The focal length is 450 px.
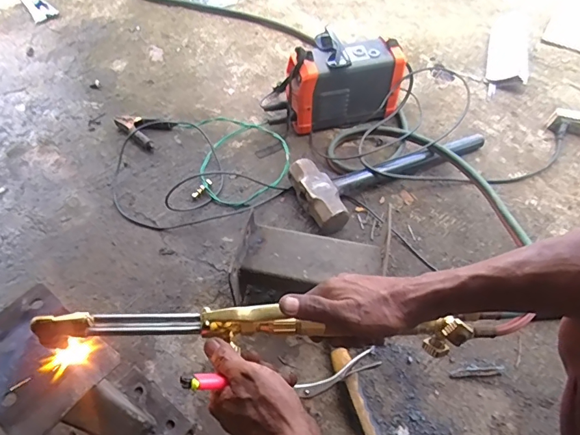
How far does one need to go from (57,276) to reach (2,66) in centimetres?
72.1

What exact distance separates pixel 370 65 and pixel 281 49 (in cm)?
38.0

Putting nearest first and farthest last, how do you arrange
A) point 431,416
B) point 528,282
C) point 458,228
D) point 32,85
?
point 528,282, point 431,416, point 458,228, point 32,85

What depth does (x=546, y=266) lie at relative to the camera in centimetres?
35.3

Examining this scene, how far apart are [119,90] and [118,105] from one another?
53mm

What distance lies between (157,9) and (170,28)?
112 millimetres

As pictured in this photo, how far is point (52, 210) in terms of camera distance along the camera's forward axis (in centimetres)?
91.9

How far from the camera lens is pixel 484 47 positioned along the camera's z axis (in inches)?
50.21

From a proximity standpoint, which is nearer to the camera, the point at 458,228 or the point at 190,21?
the point at 458,228

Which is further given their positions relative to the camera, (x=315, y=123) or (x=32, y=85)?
(x=32, y=85)

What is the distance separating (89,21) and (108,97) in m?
0.375

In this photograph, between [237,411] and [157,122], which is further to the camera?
[157,122]

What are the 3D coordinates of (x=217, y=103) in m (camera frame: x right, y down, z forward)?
(-0.179, -0.280, 1.106)

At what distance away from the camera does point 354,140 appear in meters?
1.020

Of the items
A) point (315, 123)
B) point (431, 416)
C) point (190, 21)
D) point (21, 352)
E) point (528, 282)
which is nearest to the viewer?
point (528, 282)

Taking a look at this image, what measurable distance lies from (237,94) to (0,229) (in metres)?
0.606

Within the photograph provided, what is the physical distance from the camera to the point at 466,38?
4.250ft

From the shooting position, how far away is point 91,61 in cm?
120.2

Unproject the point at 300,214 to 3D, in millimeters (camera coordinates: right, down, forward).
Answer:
(21, -6, 892)

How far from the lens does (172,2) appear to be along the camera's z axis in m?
1.353

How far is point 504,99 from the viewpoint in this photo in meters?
1.121

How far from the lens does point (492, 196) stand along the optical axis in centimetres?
79.3

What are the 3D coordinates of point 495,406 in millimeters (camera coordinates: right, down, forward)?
(304, 280, 653)
